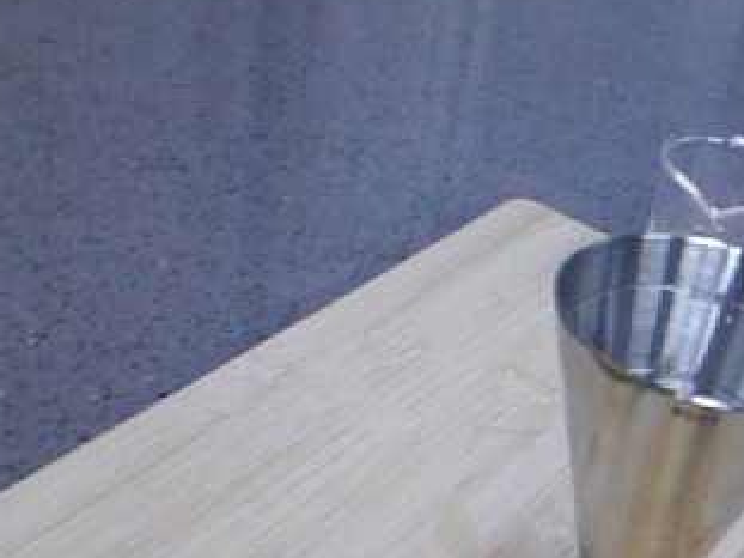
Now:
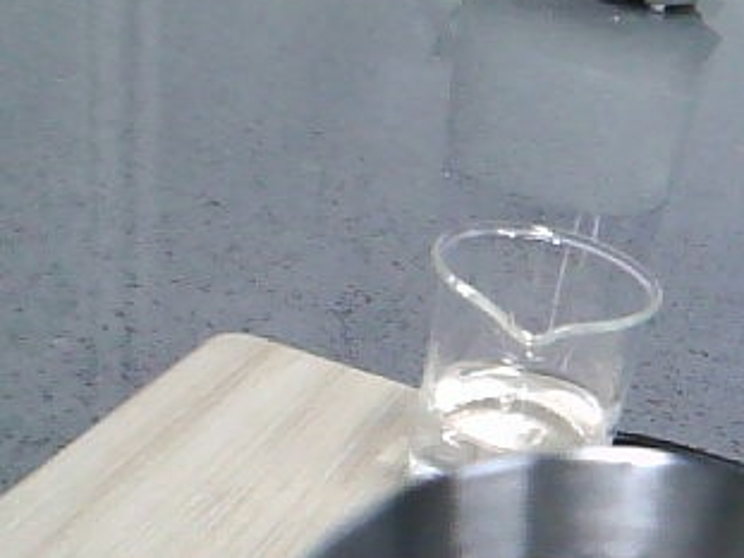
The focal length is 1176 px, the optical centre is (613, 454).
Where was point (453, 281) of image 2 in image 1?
[672, 172]
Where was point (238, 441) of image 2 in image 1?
[516, 270]
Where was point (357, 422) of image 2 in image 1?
hidden
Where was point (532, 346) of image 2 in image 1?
[715, 218]
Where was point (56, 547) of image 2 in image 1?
[398, 315]
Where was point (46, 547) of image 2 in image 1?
[393, 314]
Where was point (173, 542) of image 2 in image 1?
[468, 325]
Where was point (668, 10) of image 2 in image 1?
out of view
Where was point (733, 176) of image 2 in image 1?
out of view
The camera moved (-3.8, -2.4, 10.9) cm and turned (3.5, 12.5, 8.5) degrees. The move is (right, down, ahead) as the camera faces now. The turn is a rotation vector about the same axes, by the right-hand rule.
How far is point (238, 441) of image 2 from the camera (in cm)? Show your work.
Same point in image 1: (516, 270)
Lens distortion: small
With the camera's turn undone = (516, 270) rotated by (-3.5, -12.5, -8.5) degrees = (229, 373)
Disparity in y = 373 - 441 = -68 px
Pixels from centre = 373 - 454 = -81 px
Depth = (focal length · move down - pixels from centre · move ahead) / disparity = (1176 · (-2.4) - (-81) · 10.9) / (-68) = (-2822.4 - (-882.9)) / (-68) = -1939.5 / (-68) = 28.5 cm
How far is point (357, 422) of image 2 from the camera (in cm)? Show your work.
Same point in image 1: hidden, so can't triangulate
Depth ≈ 29.9 cm
